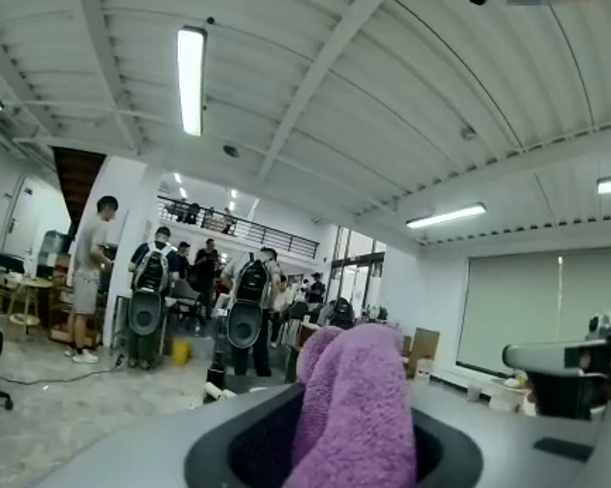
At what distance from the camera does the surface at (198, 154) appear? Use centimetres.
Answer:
294.4 centimetres.
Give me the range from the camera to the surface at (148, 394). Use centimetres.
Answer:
141.3 centimetres.
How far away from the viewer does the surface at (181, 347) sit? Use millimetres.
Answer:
2353 millimetres.
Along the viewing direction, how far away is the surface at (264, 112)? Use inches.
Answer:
81.5 inches.
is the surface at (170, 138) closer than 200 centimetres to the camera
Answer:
No.
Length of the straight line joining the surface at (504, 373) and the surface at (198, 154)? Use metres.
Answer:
5.929 metres.
